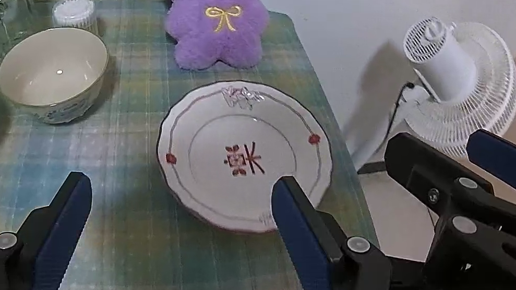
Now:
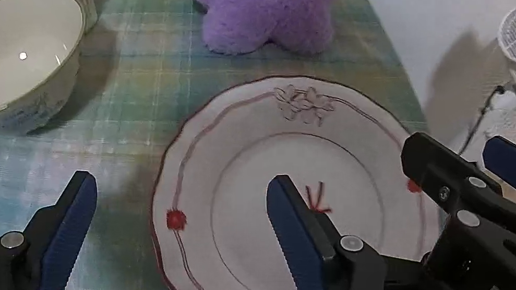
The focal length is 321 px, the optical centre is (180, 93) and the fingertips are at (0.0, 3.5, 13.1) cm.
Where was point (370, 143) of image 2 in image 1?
[284, 118]
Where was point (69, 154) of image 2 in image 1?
[96, 134]
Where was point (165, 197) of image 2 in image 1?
[164, 147]
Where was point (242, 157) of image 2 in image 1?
[205, 127]
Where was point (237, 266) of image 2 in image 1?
[207, 186]
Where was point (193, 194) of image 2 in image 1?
[178, 146]
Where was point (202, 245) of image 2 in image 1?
[186, 173]
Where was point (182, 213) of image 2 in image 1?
[173, 155]
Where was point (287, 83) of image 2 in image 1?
[229, 85]
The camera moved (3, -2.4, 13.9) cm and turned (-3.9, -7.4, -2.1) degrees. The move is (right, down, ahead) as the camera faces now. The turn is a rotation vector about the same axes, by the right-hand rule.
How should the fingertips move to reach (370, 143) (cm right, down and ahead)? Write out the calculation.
Same point in image 1: (284, 118)
Lens distortion: too large to triangulate
Estimated depth ≈ 18.5 cm
Right of the camera ≈ 12.6 cm
Down from the camera ≈ 3.3 cm
From the fingertips = (right, down, depth) - fingertips = (12.6, 3.3, 18.5) - (0.0, 3.5, 13.1) = (12.6, -0.2, 5.4) cm
If I closed now, would that point be between the fingertips? no
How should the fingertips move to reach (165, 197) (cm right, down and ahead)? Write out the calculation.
Same point in image 1: (164, 147)
Lens distortion: small
Without the rotation = (164, 147) rotated by (3.9, 7.4, 2.1) degrees = (204, 125)
Parallax in y = 125 - 197 = -72 px
Pixels from centre = 125 - 93 = 32 px
Depth = (focal length × move down - pixels from centre × move ahead) / parallax = (321 × (-2.4) - 32 × 13.9) / (-72) = (-770.4 - 444.8) / (-72) = -1215.2 / (-72) = 16.9 cm
Right of the camera ≈ -0.8 cm
Down from the camera ≈ 5.7 cm
From the fingertips = (right, down, depth) - fingertips = (-0.8, 5.7, 16.9) - (0.0, 3.5, 13.1) = (-0.8, 2.2, 3.8) cm
If I closed now, would that point be between the fingertips? no
